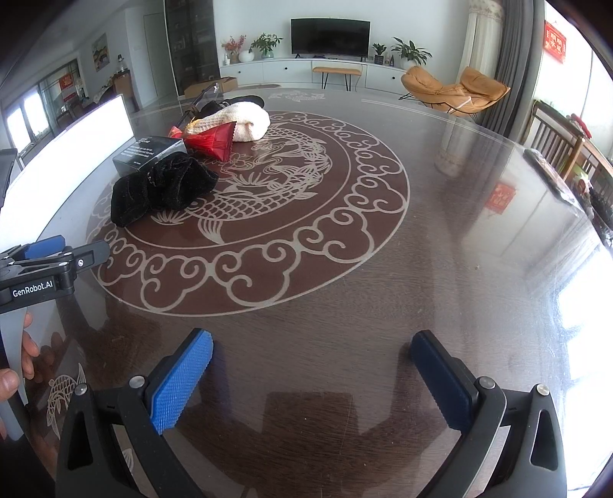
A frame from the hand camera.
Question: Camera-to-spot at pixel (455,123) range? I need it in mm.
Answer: 340 millimeters

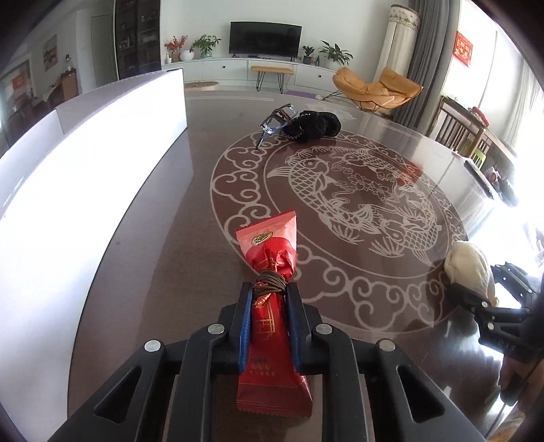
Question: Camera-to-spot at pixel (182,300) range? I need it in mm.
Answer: 131 millimeters

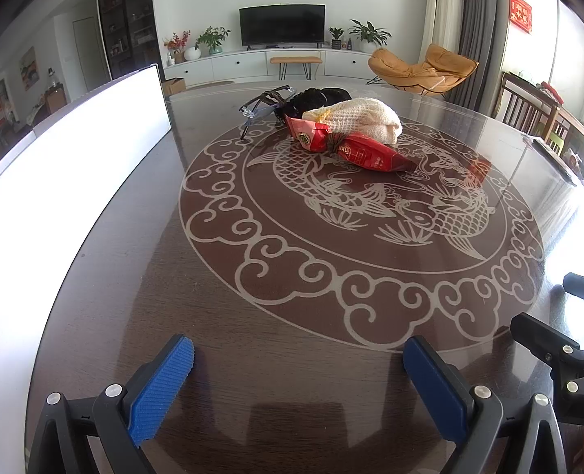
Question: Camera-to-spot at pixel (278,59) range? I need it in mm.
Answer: 2055 millimeters

